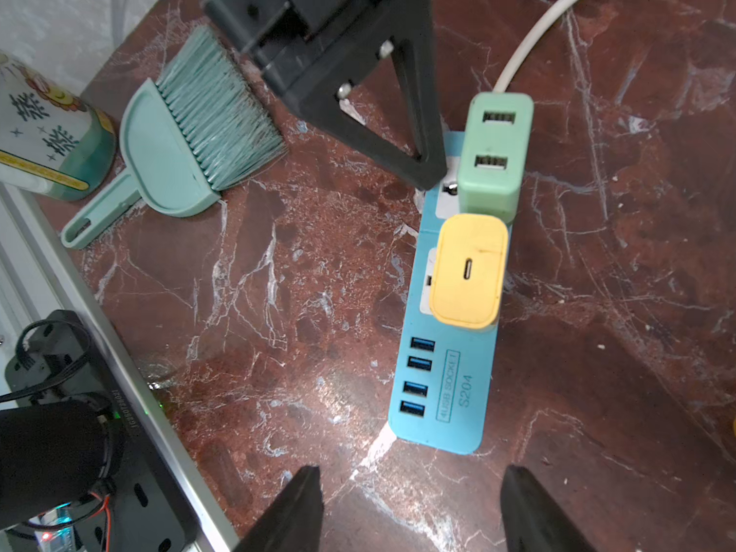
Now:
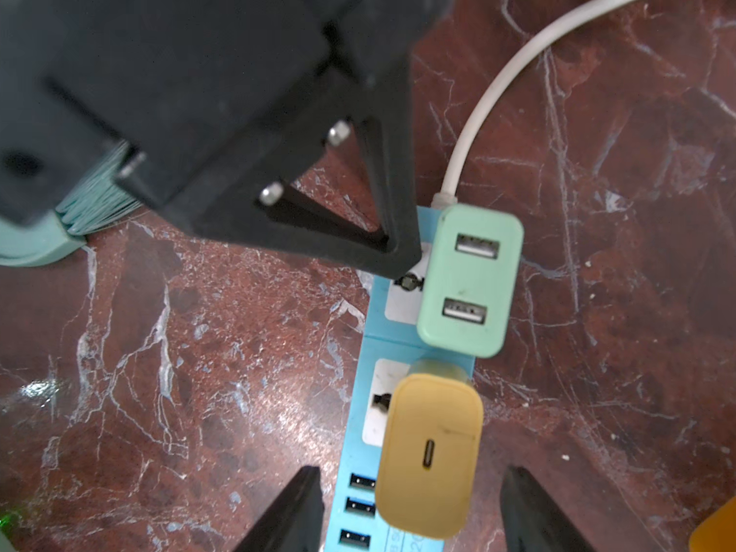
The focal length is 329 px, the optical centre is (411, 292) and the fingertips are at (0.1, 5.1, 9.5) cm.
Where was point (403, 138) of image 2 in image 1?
[429, 57]
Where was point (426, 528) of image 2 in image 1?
[467, 321]
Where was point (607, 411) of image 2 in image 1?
[640, 304]
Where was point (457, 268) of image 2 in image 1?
[484, 133]
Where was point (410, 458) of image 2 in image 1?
[454, 271]
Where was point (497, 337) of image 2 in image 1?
[515, 179]
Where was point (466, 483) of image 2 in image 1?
[496, 290]
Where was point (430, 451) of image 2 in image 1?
[469, 268]
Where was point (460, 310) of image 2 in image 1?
[488, 163]
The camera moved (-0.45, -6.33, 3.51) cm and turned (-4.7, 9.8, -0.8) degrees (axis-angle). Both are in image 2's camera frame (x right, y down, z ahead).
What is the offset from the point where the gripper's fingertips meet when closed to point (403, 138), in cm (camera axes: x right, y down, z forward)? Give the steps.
Match in image 1: (429, 57)
Lens distortion: small, but non-square pixels can throw off triangulation
Estimated depth ≈ 8.9 cm
Right of the camera ≈ -0.2 cm
Down from the camera ≈ -3.9 cm
Offset = (right, down, depth) - fingertips = (-0.2, -3.9, 8.9) - (0.1, 5.1, 9.5) = (-0.3, -9.0, -0.6) cm
If I closed now, would that point be between the fingertips? no
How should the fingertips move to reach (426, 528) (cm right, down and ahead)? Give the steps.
Match in image 1: (467, 321)
Lens distortion: small
Corrected for the turn = (467, 321) rotated by (4.7, -9.8, 0.8) degrees = (410, 294)
Parallax in y = 294 - 528 = -234 px
Pixels from centre = 294 - 292 = 2 px
Depth = (focal length * move down - pixels from centre * move ahead) / parallax = (329 * (-6.33) - 2 * 3.51) / (-234) = (-2082.57 - 7.02) / (-234) = -2089.59 / (-234) = 8.9 cm
Right of the camera ≈ 0.4 cm
Down from the camera ≈ 6.0 cm
Offset = (right, down, depth) - fingertips = (0.4, 6.0, 8.9) - (0.1, 5.1, 9.5) = (0.3, 0.9, -0.6) cm
If I closed now, would that point be between the fingertips? yes
